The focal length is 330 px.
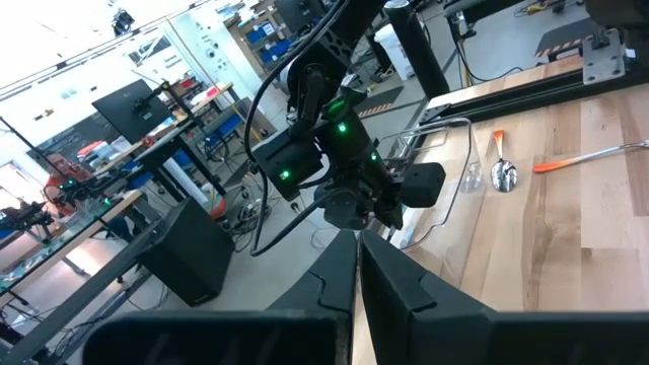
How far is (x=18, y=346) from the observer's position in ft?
6.80

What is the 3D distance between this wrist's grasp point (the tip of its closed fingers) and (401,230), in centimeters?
42.2

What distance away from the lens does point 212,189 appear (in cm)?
373.9

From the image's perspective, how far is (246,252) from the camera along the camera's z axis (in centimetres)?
263.5

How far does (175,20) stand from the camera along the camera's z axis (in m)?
4.88

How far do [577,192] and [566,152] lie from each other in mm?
88

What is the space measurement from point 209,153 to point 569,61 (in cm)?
382.6

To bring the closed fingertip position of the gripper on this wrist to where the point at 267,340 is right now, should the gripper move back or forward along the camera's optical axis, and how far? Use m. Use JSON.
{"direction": "back", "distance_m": 0.074}

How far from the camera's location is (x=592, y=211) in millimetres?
367

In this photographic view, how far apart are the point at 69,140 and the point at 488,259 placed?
4.50 m

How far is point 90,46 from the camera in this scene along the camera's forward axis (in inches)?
161.47

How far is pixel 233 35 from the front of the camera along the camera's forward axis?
5.53 m

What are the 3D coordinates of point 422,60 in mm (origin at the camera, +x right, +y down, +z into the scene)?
(532, -702, 1835)

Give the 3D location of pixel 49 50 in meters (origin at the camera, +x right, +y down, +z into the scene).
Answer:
(-3.258, -1.585, 3.808)

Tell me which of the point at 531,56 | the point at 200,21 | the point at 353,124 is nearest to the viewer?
the point at 353,124

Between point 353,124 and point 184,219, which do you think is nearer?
point 353,124

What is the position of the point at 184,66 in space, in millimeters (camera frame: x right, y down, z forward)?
(-2182, -1813, 4971)

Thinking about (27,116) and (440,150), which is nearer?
(440,150)

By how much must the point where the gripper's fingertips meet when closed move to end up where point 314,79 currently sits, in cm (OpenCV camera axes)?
(-2.3, -12.9, 23.0)

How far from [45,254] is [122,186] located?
81.9 centimetres

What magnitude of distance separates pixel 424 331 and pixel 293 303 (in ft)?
0.08

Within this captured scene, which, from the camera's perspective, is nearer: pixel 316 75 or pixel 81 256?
pixel 316 75

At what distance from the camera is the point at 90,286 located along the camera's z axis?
227.0 cm

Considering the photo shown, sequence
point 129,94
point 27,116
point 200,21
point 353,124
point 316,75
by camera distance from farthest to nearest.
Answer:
point 200,21 → point 27,116 → point 129,94 → point 353,124 → point 316,75

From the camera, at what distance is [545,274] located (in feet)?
1.12

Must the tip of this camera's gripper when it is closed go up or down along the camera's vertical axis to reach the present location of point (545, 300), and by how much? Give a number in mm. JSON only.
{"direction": "down", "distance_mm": 94}

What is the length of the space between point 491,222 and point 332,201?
0.22m
